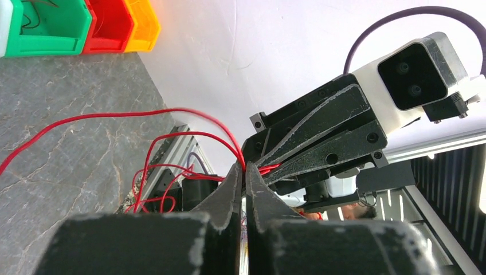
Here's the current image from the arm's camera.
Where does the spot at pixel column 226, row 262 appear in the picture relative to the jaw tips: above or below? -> Below
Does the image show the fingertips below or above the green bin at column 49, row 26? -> Below
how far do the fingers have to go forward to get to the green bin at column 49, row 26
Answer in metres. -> ~0.306 m
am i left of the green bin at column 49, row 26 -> No
